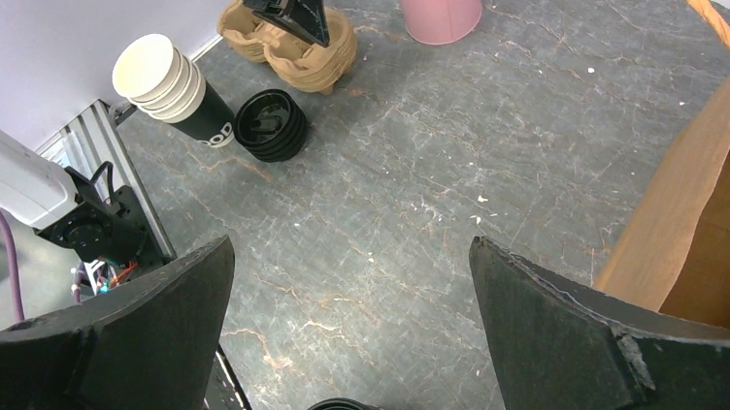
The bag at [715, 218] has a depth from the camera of 400 millimetres.
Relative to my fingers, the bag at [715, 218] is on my right.
